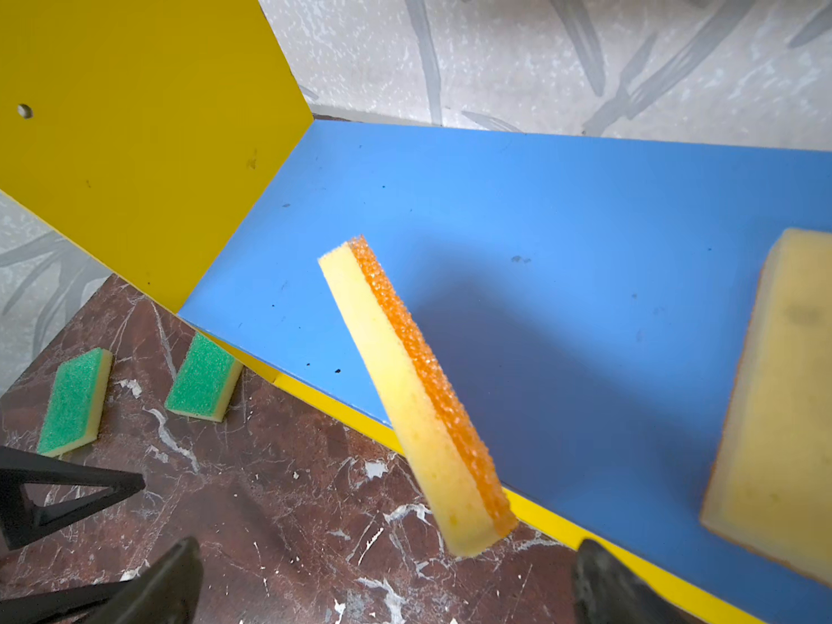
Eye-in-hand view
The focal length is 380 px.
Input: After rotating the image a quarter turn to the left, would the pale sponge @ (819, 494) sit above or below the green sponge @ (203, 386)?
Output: Above.
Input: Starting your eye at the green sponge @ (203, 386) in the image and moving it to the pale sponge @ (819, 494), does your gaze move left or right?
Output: Right.
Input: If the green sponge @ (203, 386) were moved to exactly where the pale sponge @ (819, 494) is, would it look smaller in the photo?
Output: No.
